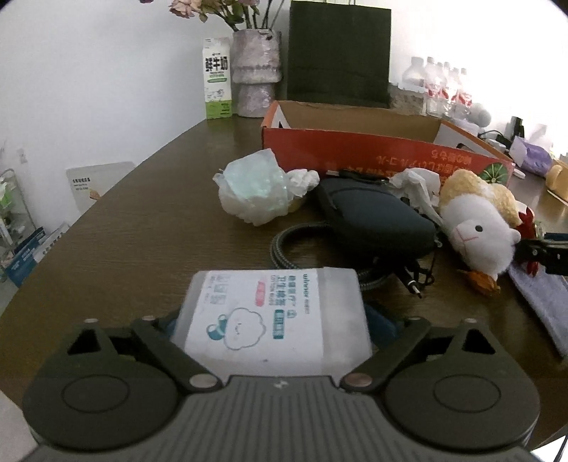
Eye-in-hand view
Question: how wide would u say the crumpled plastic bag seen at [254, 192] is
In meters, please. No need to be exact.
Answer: approximately 0.06 m

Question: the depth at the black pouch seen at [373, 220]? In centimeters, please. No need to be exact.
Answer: approximately 15 cm

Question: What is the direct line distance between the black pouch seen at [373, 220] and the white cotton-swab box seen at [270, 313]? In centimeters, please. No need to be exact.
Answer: approximately 9 cm

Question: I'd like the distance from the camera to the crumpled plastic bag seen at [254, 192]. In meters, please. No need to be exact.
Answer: approximately 0.20 m

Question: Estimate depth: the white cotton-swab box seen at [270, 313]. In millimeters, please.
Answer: approximately 107 mm

